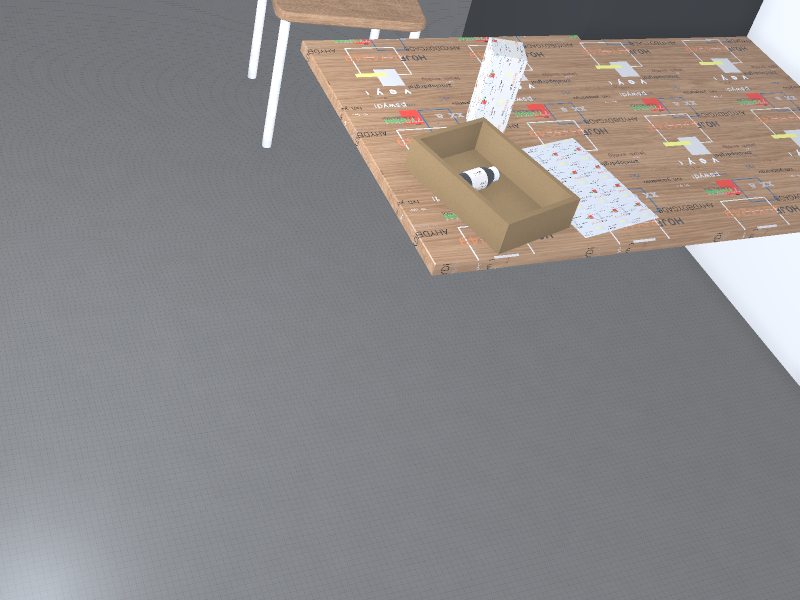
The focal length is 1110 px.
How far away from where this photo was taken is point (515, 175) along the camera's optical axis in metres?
2.320

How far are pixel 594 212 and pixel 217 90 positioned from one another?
1644 mm

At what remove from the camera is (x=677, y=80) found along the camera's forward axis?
282.5 centimetres

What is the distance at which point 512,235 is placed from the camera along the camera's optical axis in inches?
83.98

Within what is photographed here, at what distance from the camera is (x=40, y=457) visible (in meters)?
2.377

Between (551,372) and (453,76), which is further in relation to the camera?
(551,372)

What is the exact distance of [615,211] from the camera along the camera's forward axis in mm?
2336

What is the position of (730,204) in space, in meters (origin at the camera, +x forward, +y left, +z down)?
(2.450, -0.728, -0.210)

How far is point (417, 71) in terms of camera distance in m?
2.588

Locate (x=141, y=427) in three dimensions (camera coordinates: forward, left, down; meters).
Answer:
(2.492, 0.579, 0.286)

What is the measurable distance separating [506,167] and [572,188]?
6.01 inches

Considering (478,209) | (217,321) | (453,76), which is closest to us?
(478,209)

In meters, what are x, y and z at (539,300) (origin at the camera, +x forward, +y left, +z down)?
(3.108, -0.390, 0.001)

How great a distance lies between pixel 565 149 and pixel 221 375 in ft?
3.164

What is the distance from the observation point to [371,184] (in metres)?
3.343

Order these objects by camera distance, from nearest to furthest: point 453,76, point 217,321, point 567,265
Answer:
1. point 453,76
2. point 217,321
3. point 567,265

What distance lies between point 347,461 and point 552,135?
34.43 inches

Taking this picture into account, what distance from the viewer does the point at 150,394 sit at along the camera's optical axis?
8.423 ft

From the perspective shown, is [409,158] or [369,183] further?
[369,183]

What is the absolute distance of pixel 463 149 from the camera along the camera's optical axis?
236.8 cm

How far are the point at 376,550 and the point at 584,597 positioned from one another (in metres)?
0.463

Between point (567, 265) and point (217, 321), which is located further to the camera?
point (567, 265)

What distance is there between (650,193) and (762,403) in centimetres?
87.8
